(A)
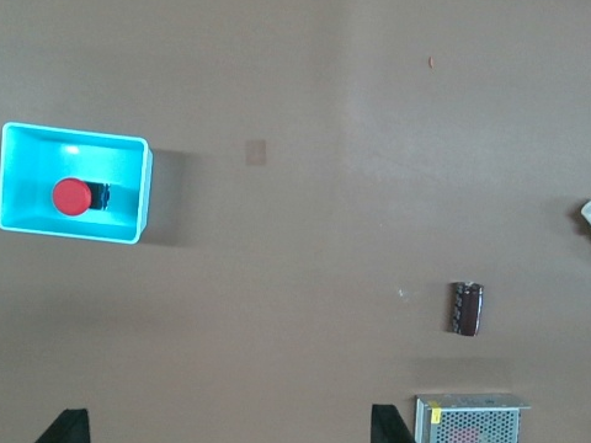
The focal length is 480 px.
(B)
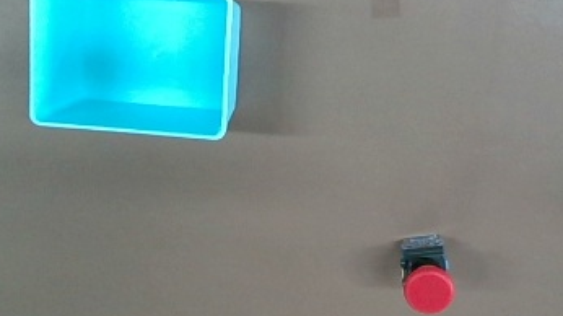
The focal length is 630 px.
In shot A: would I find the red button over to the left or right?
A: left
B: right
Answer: A
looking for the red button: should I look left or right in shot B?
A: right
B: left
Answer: A
